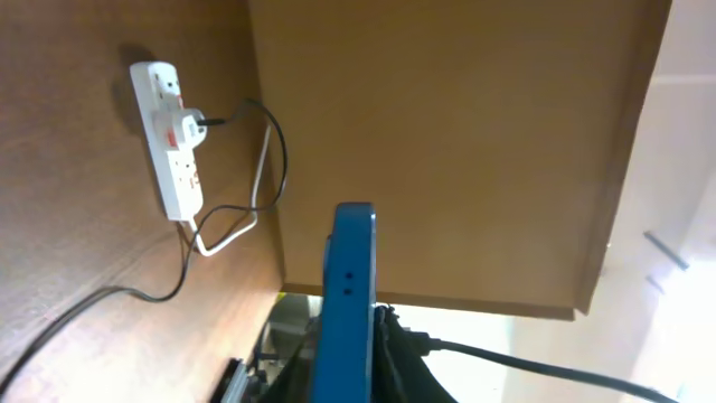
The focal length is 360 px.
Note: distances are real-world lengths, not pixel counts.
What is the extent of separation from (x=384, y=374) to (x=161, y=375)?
0.541 meters

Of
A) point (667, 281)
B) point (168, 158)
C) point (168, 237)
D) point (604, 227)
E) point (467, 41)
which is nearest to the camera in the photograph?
point (168, 158)

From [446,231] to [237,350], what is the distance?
0.535 m

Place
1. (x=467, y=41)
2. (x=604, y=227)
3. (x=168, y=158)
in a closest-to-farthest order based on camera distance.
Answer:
(x=168, y=158)
(x=467, y=41)
(x=604, y=227)

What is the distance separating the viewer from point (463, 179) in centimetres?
82.4

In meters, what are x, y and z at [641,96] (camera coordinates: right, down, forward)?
(0.549, -0.205, 0.698)

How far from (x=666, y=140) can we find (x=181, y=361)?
2.759 m

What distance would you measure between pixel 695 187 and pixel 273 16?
2.731 m

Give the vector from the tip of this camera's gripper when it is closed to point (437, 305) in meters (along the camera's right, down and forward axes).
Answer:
(0.213, 0.241, 0.878)

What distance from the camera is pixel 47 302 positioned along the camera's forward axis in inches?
12.98

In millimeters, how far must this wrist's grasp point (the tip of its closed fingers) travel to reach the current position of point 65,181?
380

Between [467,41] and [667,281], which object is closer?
[467,41]

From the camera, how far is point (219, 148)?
642 millimetres

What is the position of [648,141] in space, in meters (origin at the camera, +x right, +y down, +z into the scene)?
(1.776, -0.373, 2.203)

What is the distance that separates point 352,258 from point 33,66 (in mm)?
382

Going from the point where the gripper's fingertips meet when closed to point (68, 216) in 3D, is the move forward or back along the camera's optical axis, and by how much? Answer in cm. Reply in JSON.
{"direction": "forward", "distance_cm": 25.4}

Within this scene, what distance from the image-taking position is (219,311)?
0.651 metres

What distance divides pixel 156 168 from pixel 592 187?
83.0 centimetres

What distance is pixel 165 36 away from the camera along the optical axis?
489 mm

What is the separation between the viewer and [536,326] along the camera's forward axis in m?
2.859

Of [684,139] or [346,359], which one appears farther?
[684,139]

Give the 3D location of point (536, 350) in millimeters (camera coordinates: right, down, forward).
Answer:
(1450, 1212, 2942)

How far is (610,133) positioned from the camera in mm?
733

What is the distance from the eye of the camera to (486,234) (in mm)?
868

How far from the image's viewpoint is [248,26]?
29.71 inches

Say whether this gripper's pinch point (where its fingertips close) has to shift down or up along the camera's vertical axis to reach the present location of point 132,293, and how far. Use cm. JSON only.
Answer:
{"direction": "down", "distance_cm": 7.6}
